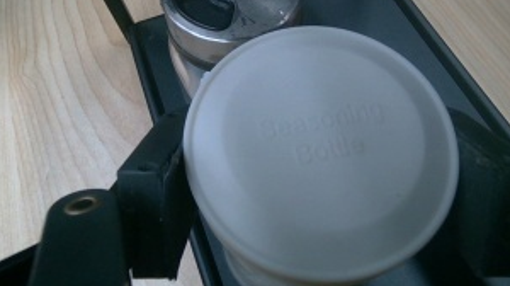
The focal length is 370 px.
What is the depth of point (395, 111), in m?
0.08
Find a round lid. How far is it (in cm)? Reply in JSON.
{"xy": [322, 148], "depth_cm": 7.5}
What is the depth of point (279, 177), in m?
0.07
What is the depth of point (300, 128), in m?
0.08
